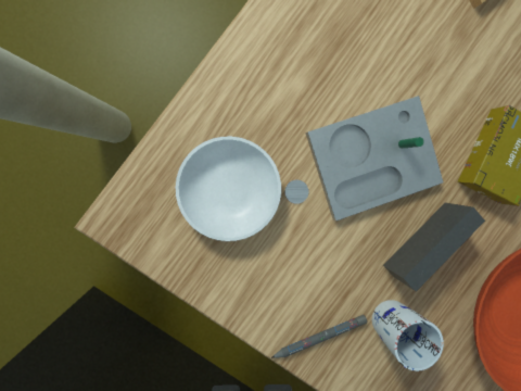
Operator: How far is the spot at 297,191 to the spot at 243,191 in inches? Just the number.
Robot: 2
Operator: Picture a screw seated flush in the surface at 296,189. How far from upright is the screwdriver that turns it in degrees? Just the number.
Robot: 0
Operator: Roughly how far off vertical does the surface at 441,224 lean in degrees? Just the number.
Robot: 0
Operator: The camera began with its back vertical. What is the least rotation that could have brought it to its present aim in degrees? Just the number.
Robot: 84
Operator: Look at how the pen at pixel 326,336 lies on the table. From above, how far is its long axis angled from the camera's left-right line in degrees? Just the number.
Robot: 20
